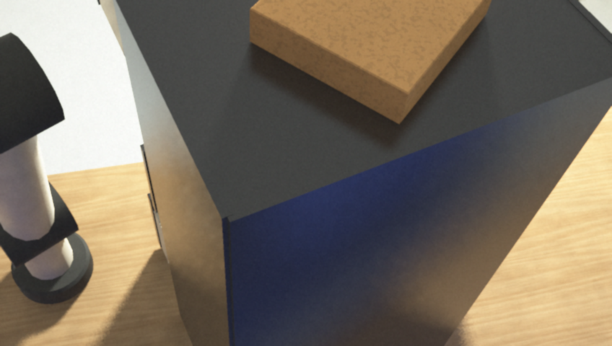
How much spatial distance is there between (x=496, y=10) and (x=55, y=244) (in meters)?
0.60

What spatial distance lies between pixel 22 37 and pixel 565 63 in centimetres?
201.0

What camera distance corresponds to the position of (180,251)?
607 mm

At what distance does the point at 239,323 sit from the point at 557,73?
275 mm

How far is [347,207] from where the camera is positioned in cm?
40.3

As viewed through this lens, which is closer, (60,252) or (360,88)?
(360,88)

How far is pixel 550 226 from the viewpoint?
1.03 m

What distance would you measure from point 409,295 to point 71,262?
501 millimetres

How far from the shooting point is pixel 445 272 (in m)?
0.61

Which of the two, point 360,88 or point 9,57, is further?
point 9,57

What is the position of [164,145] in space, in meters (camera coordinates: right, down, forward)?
(-0.099, -0.019, 0.462)

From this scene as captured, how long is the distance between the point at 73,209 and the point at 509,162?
2.339 ft

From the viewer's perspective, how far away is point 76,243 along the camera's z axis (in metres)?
0.92

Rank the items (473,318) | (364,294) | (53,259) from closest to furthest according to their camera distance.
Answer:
1. (364,294)
2. (53,259)
3. (473,318)

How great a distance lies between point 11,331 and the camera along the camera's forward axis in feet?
2.87

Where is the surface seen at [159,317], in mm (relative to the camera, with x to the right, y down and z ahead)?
(-198, 196, 901)

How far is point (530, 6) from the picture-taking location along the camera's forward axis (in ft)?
1.53

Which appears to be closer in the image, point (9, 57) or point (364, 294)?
point (9, 57)

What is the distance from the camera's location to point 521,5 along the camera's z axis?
466 millimetres

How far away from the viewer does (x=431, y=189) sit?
0.44 m

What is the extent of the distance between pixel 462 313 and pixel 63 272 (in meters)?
0.52

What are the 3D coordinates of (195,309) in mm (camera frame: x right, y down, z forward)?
(-112, 138, 671)

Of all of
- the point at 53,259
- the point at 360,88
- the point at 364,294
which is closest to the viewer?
the point at 360,88
